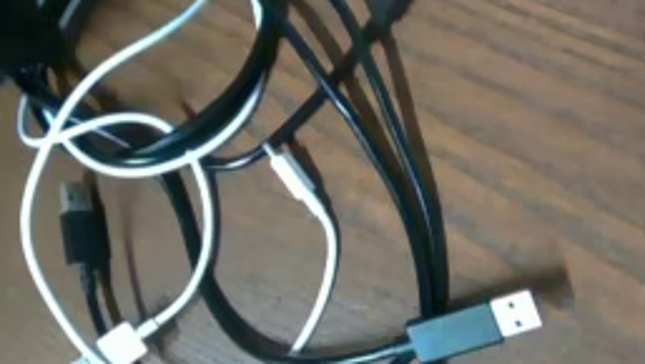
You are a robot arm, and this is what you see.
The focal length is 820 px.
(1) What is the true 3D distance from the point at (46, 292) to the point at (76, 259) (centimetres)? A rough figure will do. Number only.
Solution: 2
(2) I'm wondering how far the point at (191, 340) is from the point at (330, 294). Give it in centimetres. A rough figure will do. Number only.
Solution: 6
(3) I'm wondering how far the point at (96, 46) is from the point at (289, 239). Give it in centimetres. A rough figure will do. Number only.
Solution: 12
